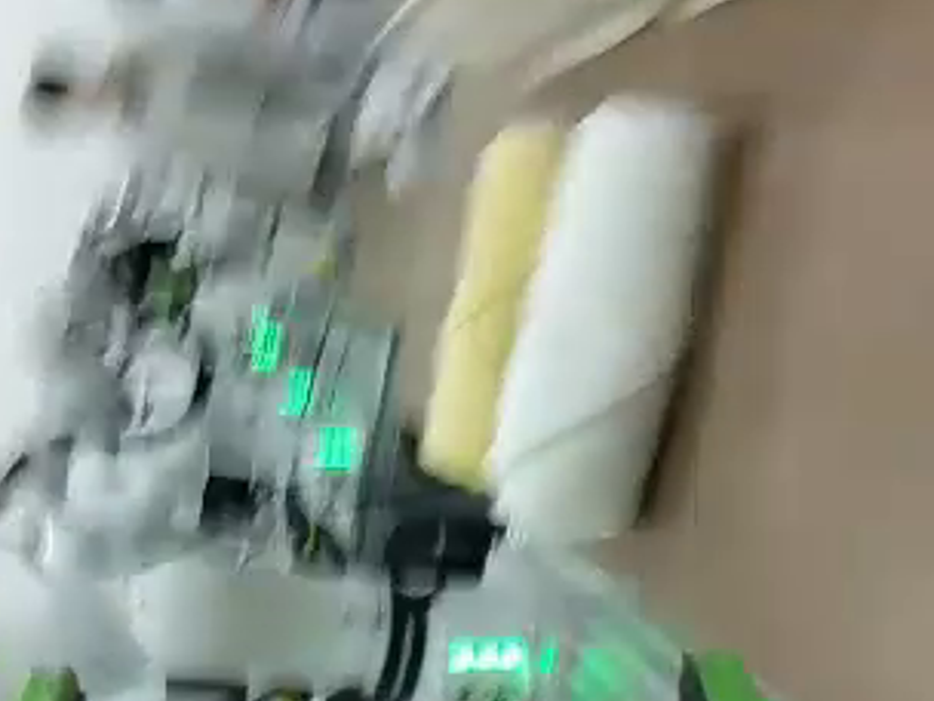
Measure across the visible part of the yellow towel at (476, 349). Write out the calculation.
True size ≈ 23.5 cm
Endpoints: (447, 478), (527, 124)
Apparent size = √((527 - 447)² + (478 - 124)²) = 363 px
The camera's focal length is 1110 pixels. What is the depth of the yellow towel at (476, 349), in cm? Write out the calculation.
Distance from the camera = focal length × true size / apparent size = 1110 × 23.5 / 363 = 71.9 cm
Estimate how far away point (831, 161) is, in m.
0.45
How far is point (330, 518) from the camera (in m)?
2.24
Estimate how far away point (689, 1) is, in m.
0.59
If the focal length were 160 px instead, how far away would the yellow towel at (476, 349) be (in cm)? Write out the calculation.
Distance from the camera = focal length × true size / apparent size = 160 × 23.5 / 363 = 10.4 cm
